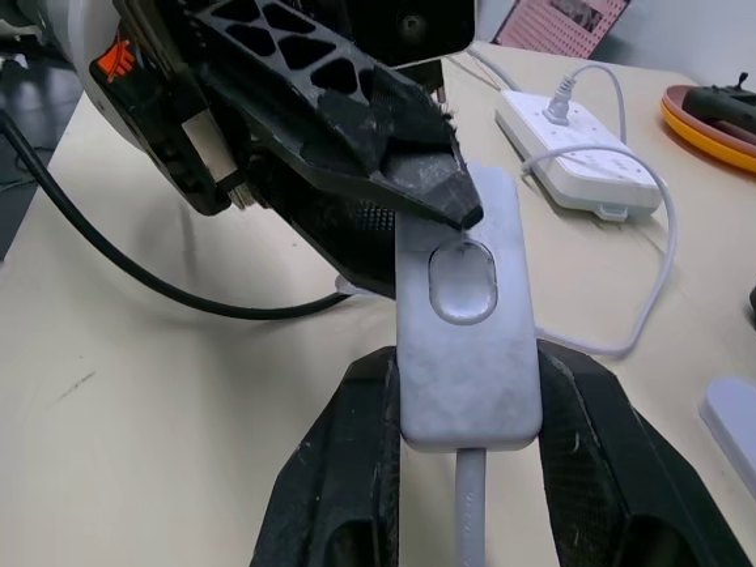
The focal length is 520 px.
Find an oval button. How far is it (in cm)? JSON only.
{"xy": [461, 278], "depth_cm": 9.1}
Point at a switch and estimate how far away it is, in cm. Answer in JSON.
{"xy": [467, 335], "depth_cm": 8.8}
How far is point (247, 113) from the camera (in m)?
0.095
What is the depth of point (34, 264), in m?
0.237
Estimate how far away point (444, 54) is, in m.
0.148
